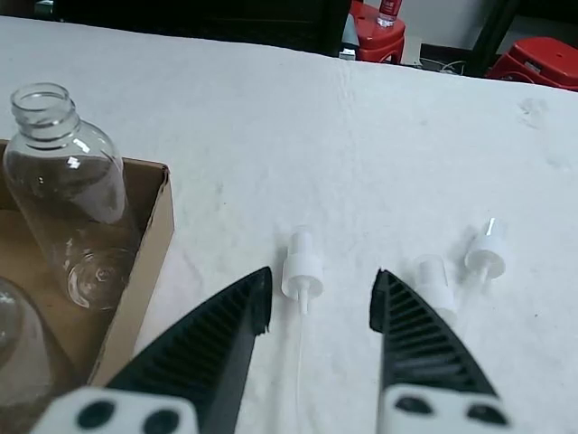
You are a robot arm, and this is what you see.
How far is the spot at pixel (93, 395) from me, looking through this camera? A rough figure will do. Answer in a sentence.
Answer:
Measured from the camera, the spot at pixel (93, 395) is 7 centimetres away.
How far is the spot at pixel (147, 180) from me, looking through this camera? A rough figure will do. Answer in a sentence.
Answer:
Measured from the camera, the spot at pixel (147, 180) is 23 centimetres away.
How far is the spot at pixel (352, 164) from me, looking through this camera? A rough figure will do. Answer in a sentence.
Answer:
Measured from the camera, the spot at pixel (352, 164) is 34 centimetres away.
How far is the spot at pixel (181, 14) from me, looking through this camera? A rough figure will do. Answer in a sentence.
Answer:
Measured from the camera, the spot at pixel (181, 14) is 68 centimetres away.
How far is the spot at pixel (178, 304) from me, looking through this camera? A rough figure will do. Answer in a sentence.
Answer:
Measured from the camera, the spot at pixel (178, 304) is 23 centimetres away.
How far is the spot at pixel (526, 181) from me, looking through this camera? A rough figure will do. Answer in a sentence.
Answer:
Measured from the camera, the spot at pixel (526, 181) is 37 centimetres away.
